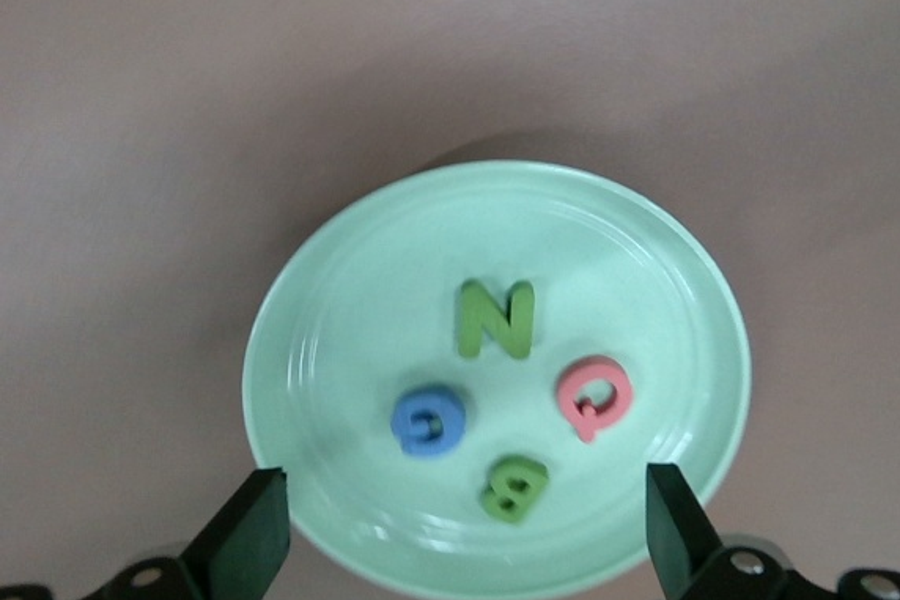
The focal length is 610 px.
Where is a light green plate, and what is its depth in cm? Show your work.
Pixel: (354, 326)
Edges: (244, 383), (749, 383)
Size in pixels = 749 - 244 = 505 px
True size ~ 19.4 cm
Depth = focal length * true size / size in pixels = 610 * 19.4 / 505 = 23.4 cm
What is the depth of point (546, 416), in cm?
26.7
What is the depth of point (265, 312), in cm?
21.8
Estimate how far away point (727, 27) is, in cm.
22.1
